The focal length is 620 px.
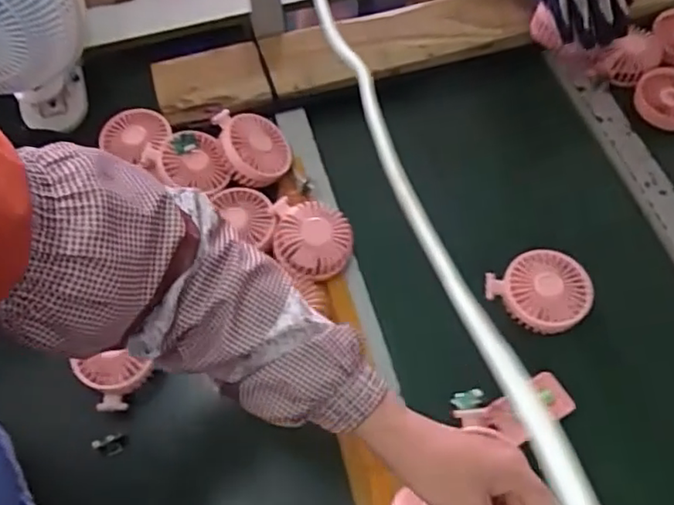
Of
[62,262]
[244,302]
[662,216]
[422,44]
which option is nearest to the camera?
[62,262]

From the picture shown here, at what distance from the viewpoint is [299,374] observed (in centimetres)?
41.4

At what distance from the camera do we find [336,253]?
0.71m

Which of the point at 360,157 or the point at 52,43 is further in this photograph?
the point at 360,157

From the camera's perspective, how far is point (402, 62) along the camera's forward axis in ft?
2.84

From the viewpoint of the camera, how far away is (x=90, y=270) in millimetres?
324

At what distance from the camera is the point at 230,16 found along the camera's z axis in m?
0.88

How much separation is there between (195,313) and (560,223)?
0.79 meters

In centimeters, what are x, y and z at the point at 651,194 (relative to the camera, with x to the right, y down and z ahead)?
(39.2, -7.3, 79.5)

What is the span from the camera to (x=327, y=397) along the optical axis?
1.353 ft

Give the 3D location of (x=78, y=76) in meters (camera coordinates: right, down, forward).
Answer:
(-0.366, -0.250, 0.857)

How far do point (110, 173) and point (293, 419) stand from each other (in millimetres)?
202

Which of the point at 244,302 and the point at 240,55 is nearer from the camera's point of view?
the point at 244,302

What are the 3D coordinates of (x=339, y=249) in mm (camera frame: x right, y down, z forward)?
(2, -4, 710)

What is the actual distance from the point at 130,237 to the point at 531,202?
2.667ft

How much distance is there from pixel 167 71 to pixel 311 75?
0.19 metres

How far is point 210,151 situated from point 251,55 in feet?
0.57

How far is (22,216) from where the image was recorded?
0.928 feet

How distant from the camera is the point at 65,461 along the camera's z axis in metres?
0.78

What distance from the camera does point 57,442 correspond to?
78.1 centimetres

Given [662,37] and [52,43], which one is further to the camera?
[662,37]

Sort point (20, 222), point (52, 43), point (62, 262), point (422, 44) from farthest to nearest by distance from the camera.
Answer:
1. point (422, 44)
2. point (52, 43)
3. point (62, 262)
4. point (20, 222)

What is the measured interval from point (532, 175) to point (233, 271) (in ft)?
2.35
